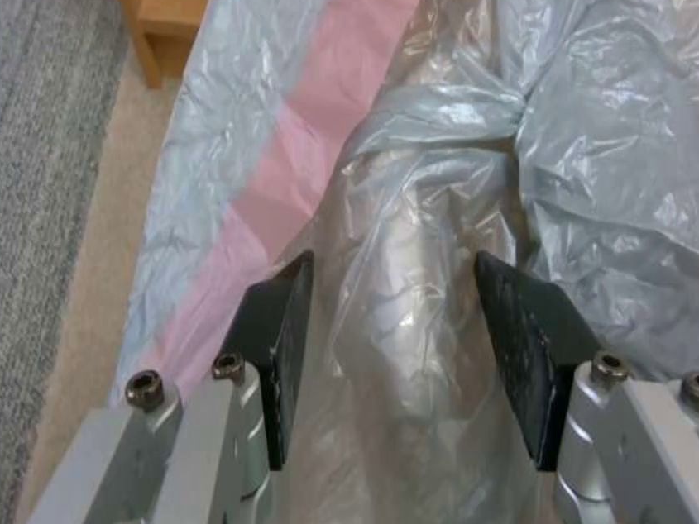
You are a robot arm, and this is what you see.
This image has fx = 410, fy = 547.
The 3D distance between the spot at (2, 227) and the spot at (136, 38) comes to 18.6 centimeters.
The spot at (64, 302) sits 37.3 centimeters from the camera.
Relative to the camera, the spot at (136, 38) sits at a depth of 41.2 centimeters.
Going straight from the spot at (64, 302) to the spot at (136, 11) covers 21.8 centimeters.
